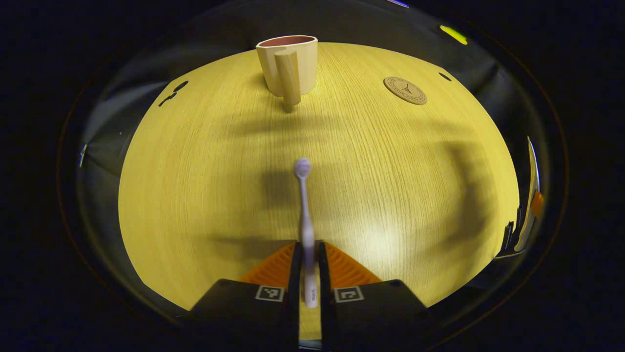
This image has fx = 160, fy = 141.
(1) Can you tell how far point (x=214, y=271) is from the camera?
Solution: about 129 millimeters
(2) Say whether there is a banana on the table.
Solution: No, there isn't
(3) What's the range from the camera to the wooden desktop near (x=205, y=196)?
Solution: about 155 millimeters
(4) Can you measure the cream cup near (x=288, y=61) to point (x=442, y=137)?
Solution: about 252 millimeters
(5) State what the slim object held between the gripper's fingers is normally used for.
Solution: Brushing teeth
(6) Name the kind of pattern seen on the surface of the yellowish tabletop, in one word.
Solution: woodgrain
